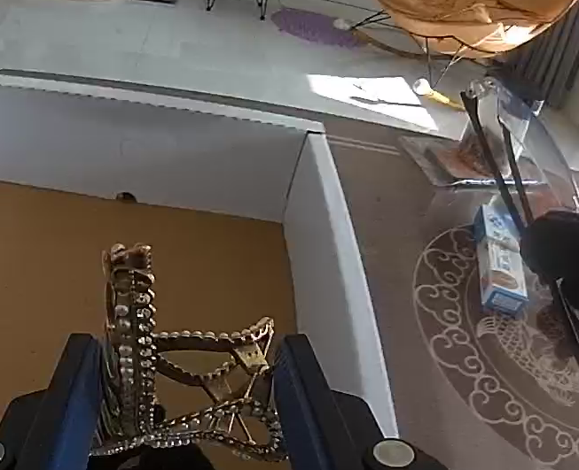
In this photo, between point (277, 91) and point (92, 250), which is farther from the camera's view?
point (277, 91)

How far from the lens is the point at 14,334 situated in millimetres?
344

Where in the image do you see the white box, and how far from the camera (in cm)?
(316,235), 40.2 cm

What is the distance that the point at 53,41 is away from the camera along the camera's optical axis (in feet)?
6.51

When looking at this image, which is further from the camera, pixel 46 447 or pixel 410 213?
pixel 410 213

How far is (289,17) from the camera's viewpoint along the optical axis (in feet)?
8.81

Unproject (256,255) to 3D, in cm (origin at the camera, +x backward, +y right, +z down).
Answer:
(-47.2, -2.8, 1.8)

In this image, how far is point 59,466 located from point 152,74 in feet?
6.59

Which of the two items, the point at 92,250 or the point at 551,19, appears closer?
the point at 92,250

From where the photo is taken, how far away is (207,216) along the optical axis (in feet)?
1.62

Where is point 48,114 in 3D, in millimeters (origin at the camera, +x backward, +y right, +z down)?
(-422, -202, -103)

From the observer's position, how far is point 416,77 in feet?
7.87

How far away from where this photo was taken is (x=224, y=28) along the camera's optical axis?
2.37m

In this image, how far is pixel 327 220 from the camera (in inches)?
14.96

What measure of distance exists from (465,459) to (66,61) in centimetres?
198.0

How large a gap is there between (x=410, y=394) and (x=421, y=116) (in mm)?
1859

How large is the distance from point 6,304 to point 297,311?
0.731 ft

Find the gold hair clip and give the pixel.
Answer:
(188, 368)

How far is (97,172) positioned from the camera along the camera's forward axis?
0.46 meters
